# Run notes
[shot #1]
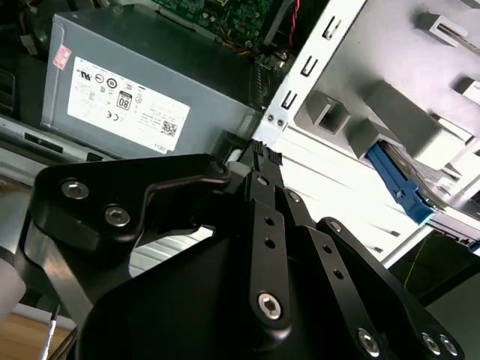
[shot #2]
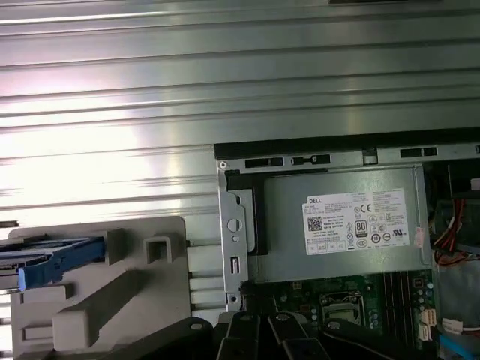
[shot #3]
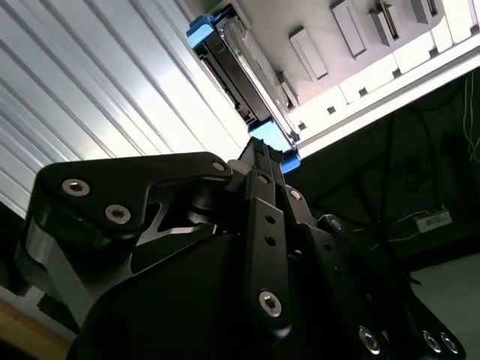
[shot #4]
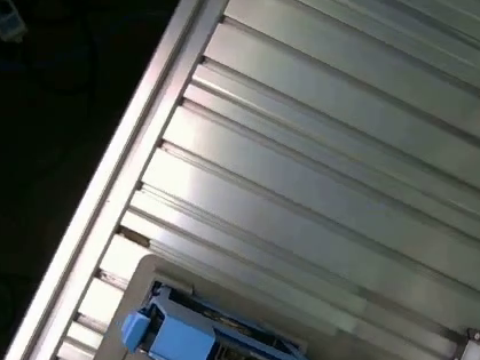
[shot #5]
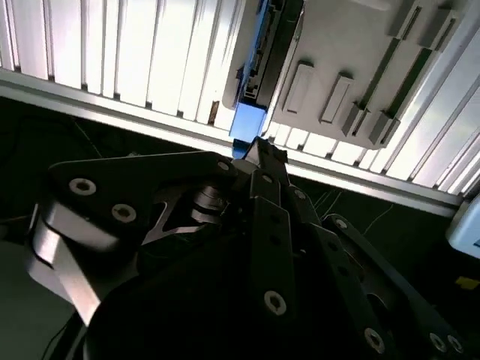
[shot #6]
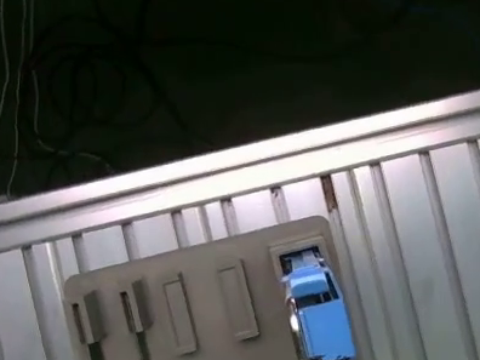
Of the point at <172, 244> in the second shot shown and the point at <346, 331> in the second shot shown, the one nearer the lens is the point at <346, 331> in the second shot shown.
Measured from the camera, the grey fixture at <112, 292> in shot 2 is 288 millimetres away.
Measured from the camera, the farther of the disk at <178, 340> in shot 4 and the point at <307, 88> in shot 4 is the point at <307, 88> in shot 4.
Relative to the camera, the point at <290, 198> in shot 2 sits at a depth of 217 millimetres.
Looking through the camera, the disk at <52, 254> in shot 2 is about 239 millimetres away.
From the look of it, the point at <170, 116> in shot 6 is 1241 millimetres from the camera.
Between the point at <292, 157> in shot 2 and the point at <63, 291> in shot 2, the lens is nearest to the point at <292, 157> in shot 2.
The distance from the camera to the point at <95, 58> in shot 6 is 1268 millimetres.
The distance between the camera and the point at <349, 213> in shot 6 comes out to 367 millimetres.
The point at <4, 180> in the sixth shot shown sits 1291 millimetres from the camera.
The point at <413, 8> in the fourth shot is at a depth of 420 millimetres.
